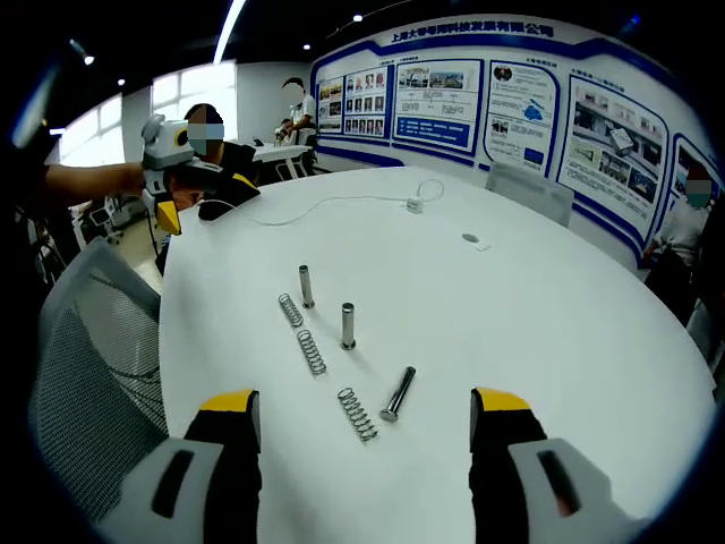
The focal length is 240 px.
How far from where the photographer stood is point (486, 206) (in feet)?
2.32

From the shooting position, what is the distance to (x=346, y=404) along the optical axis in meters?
0.20

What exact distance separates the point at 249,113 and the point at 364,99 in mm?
2261

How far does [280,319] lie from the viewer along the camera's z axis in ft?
0.92

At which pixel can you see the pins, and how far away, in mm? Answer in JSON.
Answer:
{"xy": [347, 325], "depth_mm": 231}

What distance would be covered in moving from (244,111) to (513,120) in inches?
169.03

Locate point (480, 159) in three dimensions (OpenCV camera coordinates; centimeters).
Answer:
(109.5, -116.1, 188.7)

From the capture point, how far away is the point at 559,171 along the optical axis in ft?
4.32

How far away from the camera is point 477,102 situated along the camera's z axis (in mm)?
1599

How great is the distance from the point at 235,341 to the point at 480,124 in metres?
2.45

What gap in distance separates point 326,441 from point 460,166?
2543mm

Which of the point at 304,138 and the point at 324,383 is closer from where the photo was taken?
the point at 324,383

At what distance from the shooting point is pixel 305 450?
158 mm

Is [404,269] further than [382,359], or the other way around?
[404,269]

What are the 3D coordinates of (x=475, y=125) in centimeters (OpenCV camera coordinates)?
(103.7, -148.1, 175.4)

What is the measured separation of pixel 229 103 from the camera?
2893 mm

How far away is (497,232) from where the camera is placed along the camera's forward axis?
53.5 cm

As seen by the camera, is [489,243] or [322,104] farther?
[322,104]
